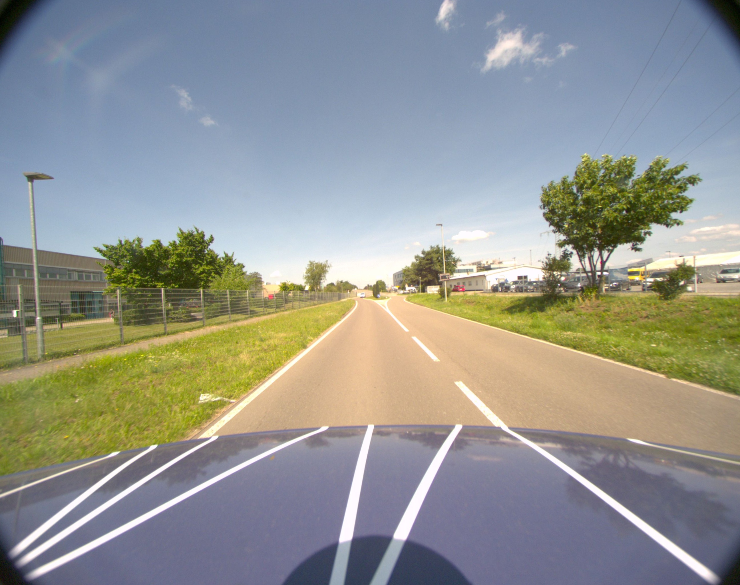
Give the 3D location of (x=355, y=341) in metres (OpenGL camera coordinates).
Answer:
(-0.58, -1.61, -9.19)

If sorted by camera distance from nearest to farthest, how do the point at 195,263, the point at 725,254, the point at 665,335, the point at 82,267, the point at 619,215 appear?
the point at 665,335, the point at 619,215, the point at 195,263, the point at 725,254, the point at 82,267

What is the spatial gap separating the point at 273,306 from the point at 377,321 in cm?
1711

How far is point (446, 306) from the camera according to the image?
21.6 m

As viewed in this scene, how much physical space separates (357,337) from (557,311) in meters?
9.78

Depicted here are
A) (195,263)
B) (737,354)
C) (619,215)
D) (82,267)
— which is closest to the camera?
(737,354)

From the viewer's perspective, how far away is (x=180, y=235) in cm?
2360

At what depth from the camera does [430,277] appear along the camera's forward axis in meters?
62.5

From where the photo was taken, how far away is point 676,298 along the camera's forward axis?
8.74 m

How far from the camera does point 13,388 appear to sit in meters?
5.05

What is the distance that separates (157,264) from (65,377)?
1909 centimetres

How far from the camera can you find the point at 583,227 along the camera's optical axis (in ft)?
34.6

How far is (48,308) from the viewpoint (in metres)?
7.15

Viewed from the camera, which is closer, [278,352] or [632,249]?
[278,352]

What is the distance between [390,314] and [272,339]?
10308mm

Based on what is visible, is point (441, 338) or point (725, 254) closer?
point (441, 338)

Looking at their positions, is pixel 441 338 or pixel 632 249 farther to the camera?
pixel 632 249

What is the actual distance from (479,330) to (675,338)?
5.34 metres

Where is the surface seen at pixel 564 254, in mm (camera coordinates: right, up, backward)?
(8675, 1847, -11694)

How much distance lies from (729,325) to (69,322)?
704 inches

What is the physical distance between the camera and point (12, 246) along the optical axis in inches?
1289

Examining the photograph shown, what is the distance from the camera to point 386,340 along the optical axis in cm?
902

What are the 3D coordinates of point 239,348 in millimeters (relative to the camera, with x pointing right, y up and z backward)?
(-4458, -1779, -8787)
